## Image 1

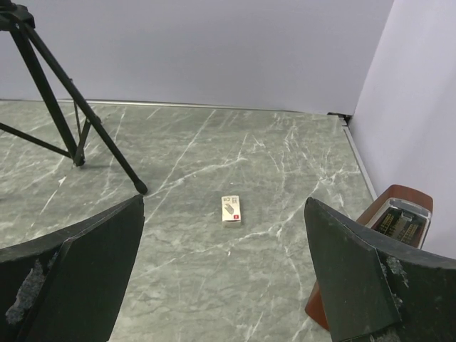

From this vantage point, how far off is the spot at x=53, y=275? 7.6 centimetres.
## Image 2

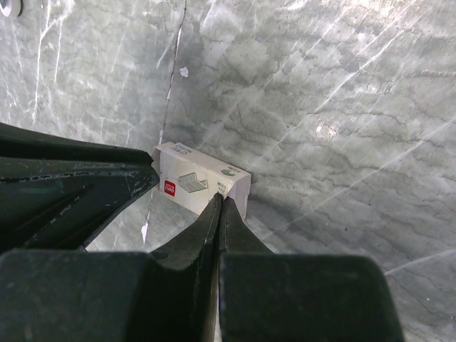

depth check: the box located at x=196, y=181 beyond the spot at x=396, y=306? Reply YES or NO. YES.
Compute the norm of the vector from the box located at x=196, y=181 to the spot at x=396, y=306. 11.0 centimetres.
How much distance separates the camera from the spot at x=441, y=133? 9.4 centimetres.
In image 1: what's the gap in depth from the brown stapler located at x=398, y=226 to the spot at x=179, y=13 35.9 centimetres.
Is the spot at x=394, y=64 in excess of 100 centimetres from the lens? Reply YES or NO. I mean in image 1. NO.
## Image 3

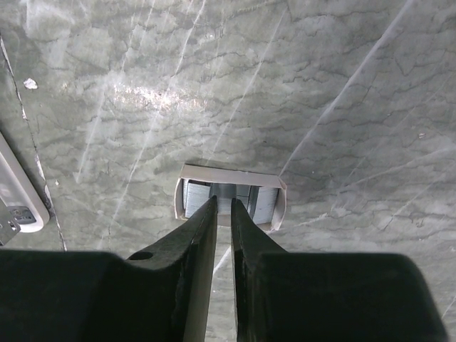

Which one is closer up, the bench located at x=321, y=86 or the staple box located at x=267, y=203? The bench.
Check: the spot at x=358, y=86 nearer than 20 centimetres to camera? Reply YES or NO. YES.
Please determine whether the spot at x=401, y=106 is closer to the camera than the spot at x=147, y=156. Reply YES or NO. YES.
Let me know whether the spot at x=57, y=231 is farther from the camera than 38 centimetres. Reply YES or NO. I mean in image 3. NO.
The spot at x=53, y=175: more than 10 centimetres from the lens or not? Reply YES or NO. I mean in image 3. YES.
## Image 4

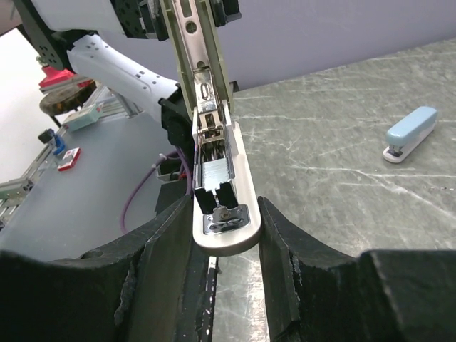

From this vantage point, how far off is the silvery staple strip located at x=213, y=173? 11.9 centimetres.
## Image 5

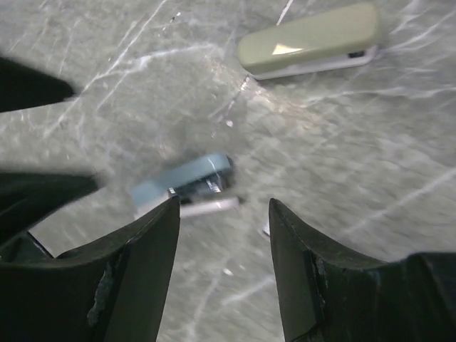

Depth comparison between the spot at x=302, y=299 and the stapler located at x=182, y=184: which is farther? The stapler located at x=182, y=184.
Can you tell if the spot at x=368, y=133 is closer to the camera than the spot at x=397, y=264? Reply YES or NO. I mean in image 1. NO.
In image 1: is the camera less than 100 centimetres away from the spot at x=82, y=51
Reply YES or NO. YES.
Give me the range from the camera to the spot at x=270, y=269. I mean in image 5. 25.6 centimetres.
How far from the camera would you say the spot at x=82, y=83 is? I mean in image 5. 32.7 centimetres.
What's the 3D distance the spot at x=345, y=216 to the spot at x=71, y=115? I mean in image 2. 24.1 centimetres.
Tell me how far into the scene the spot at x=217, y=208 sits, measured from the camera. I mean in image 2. 12.4 centimetres.
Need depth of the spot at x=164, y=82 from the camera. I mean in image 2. 16.6 centimetres.
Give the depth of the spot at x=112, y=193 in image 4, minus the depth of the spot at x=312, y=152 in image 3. 41.8 centimetres.
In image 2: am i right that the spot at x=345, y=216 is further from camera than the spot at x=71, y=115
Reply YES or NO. NO.
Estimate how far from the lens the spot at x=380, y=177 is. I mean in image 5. 22.7 centimetres.
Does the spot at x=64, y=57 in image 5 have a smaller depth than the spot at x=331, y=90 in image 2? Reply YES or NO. NO.
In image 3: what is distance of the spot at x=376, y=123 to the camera 14.0 centimetres.
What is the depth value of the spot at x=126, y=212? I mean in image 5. 30.7 centimetres.
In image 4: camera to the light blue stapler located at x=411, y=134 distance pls 39.7 centimetres.
